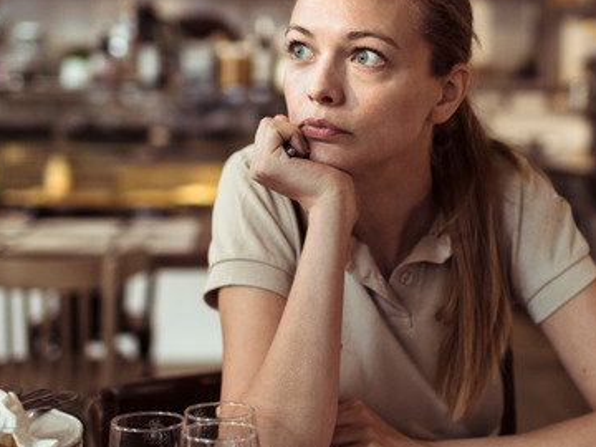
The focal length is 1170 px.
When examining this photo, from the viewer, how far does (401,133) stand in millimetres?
1513

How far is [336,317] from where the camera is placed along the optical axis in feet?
4.63

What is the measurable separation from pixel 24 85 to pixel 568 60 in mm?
3446

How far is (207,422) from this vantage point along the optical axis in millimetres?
1121

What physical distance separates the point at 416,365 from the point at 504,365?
0.24 meters

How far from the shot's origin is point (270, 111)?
5260 mm

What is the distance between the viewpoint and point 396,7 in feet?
4.96

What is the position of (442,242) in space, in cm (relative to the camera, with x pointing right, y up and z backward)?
(21, -3, -167)

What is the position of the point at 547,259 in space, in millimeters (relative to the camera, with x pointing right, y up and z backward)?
(352, -50, -1638)

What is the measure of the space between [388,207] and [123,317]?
2.61 meters

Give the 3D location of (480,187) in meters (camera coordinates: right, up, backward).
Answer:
(0.27, 0.05, -1.71)

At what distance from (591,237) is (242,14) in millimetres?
2601

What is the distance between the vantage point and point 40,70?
6567 mm

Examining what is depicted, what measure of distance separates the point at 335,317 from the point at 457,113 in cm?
50

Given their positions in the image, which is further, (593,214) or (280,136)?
(593,214)

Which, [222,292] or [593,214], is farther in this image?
[593,214]

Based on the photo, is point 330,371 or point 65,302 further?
point 65,302

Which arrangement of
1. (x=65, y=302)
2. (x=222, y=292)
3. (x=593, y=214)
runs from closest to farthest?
1. (x=222, y=292)
2. (x=65, y=302)
3. (x=593, y=214)

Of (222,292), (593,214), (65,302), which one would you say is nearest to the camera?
(222,292)

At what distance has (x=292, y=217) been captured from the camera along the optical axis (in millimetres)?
1623

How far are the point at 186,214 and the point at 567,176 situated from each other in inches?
85.4

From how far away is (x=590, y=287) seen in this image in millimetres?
1607
